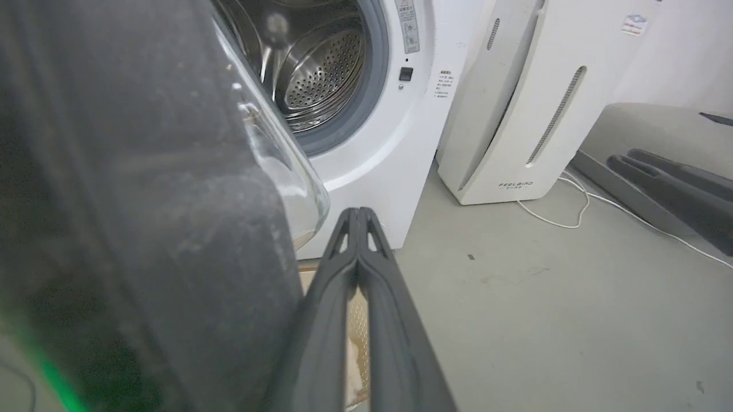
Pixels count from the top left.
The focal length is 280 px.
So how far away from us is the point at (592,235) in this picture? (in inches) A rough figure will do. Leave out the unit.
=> 38
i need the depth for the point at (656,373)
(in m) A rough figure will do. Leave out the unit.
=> 0.59
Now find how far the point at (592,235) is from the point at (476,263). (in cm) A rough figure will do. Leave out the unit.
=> 51
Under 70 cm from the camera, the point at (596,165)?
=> No
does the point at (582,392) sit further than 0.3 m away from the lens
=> Yes
